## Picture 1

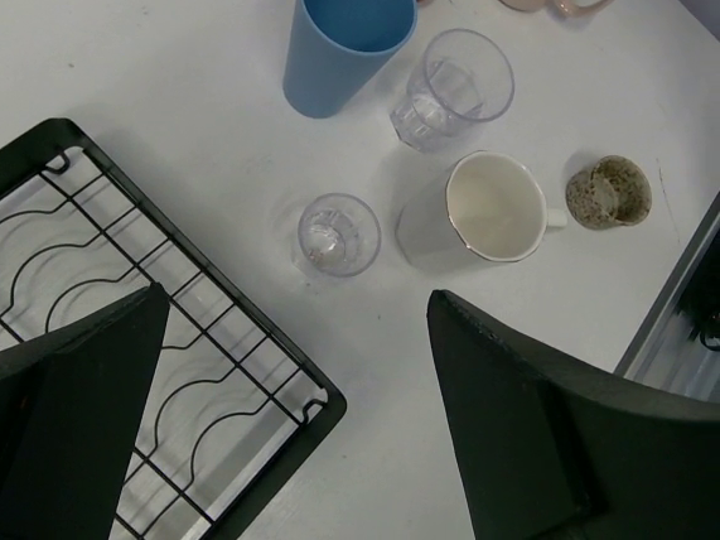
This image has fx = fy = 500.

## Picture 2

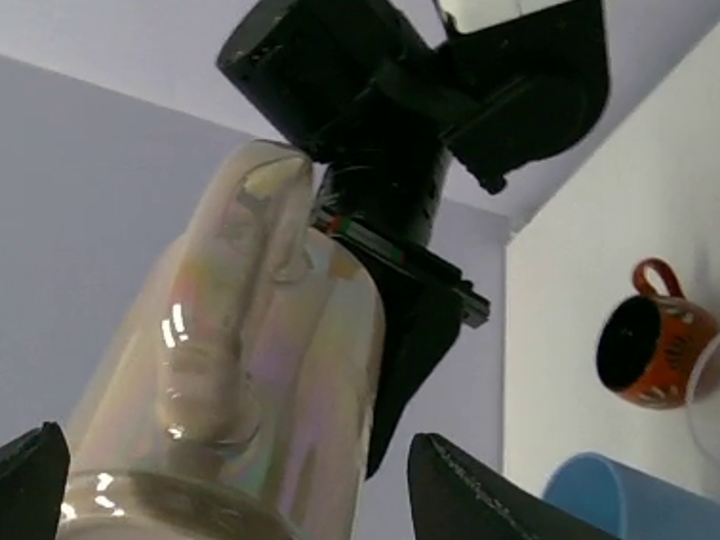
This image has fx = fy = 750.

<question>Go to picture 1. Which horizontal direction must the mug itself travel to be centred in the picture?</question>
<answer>Left.</answer>
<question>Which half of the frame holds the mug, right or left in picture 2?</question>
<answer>Left.</answer>
